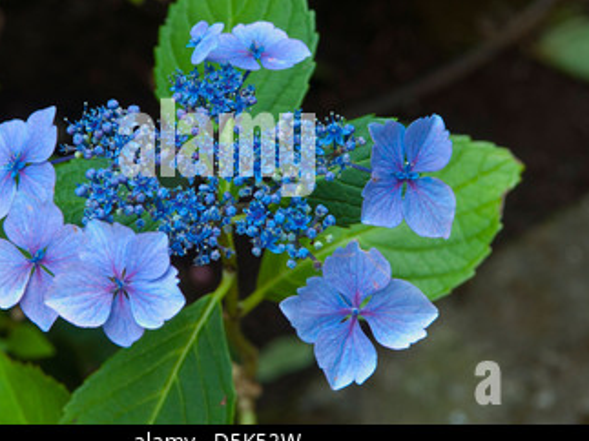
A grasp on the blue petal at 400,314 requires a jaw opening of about 1.6 cm.
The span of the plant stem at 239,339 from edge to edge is 0.6 cm.
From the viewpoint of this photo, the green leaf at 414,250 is 42.2 cm away.
